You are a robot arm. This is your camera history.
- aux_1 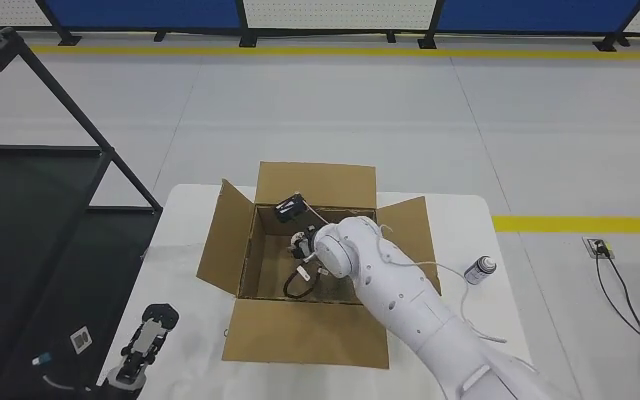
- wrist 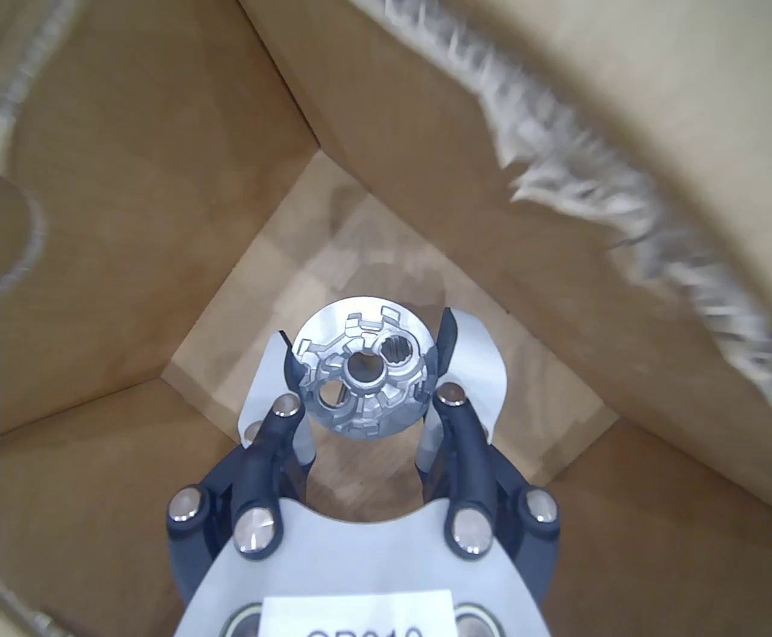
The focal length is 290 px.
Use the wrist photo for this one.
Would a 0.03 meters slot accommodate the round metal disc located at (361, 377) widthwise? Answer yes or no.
No
